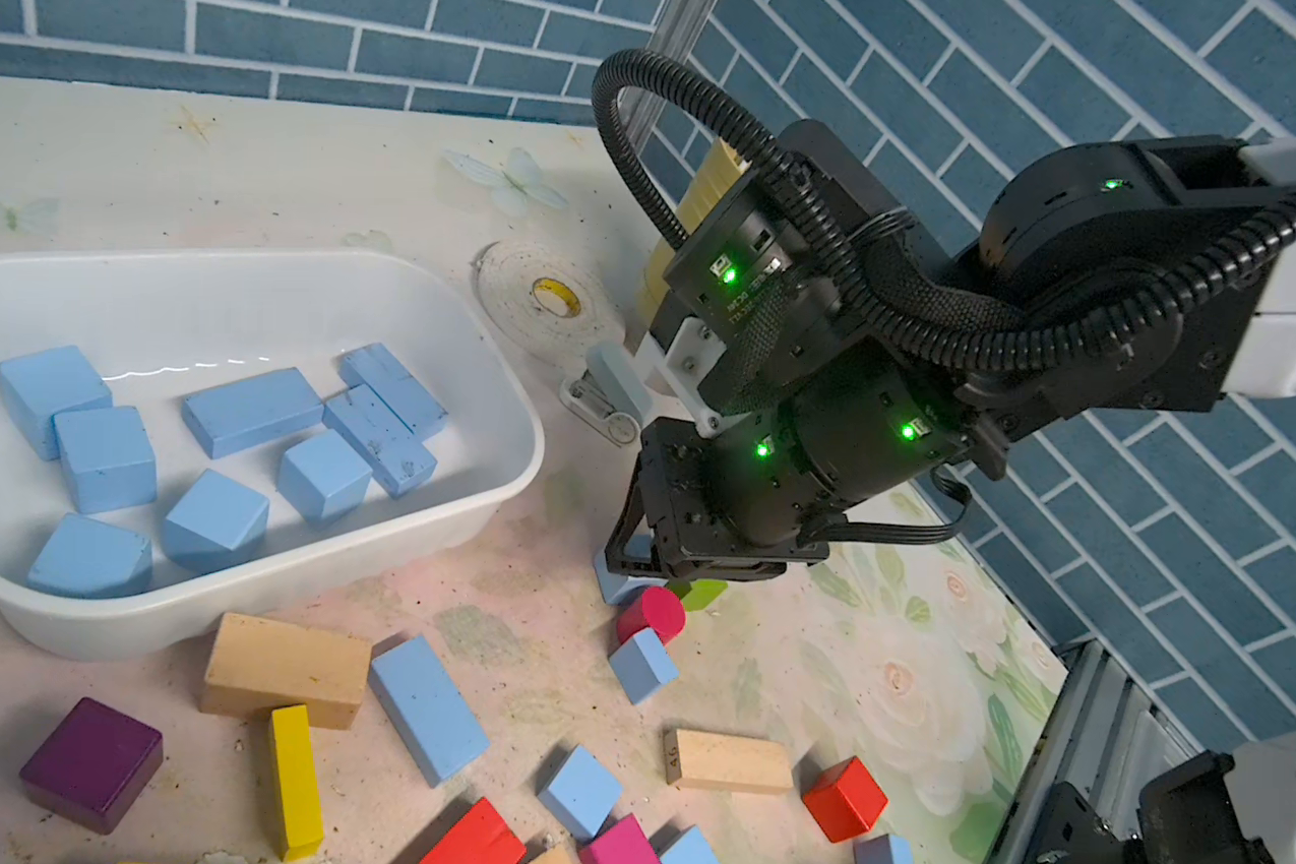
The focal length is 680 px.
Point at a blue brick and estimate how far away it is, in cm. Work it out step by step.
Pixel: (441, 732)
Opposite edges: (390, 650), (462, 768)
Span in the image = sqrt((462 - 390)^2 + (768 - 650)^2) = 138 px
Actual span: about 6.0 cm
Depth = focal length * actual span / span in the image = 680 * 6.0 / 138 = 29.6 cm
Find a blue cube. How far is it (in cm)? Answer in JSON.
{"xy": [48, 381], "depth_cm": 28.9}
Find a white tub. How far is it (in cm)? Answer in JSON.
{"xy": [183, 321], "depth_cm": 33.3}
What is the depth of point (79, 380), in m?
0.296
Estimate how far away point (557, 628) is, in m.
0.381
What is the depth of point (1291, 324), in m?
0.186
